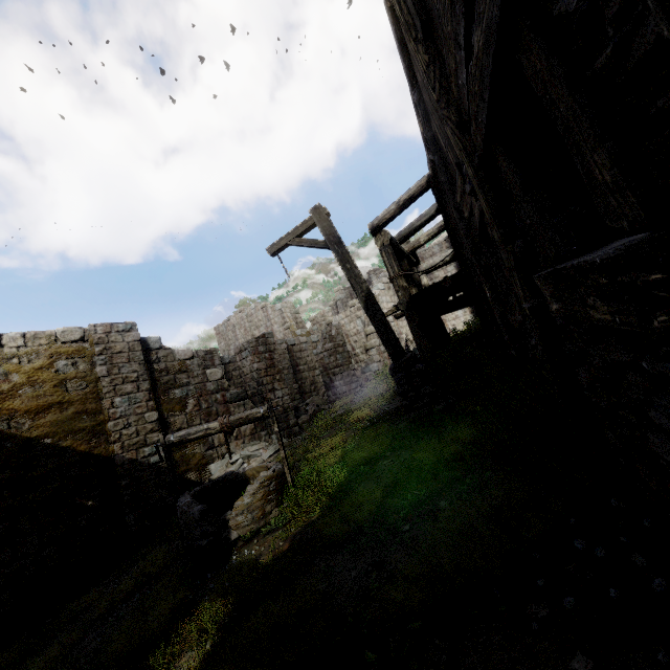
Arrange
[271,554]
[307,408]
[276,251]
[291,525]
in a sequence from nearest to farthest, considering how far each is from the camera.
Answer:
[271,554] < [291,525] < [276,251] < [307,408]

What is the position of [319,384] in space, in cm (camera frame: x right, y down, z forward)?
(-105, 344, 2320)

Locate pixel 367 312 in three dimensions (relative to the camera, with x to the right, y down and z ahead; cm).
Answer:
(64, -43, 647)

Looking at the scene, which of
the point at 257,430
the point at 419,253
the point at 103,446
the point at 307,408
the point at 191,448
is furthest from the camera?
the point at 419,253

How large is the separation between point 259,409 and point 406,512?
155 inches

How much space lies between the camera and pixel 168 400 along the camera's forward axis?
11.3m

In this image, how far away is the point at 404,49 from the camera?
4727mm

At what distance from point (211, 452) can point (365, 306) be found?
28.4 feet

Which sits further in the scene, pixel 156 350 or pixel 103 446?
pixel 156 350

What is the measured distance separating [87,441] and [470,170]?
1138cm

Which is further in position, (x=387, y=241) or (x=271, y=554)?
(x=387, y=241)

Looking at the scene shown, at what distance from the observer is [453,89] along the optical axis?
2.67 metres

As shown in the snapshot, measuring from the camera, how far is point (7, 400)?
28.3ft

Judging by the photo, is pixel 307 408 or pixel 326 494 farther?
pixel 307 408

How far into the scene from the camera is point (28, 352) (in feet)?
30.2

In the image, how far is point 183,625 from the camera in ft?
11.4

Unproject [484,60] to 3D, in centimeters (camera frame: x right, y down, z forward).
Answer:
(67, -123, 150)

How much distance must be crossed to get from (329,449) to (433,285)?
18.5 ft

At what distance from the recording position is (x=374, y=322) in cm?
642

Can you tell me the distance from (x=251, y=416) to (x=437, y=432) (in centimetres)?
351

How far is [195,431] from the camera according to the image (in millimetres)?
6422

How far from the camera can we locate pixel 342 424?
10.5 metres

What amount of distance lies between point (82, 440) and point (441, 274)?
22.4m
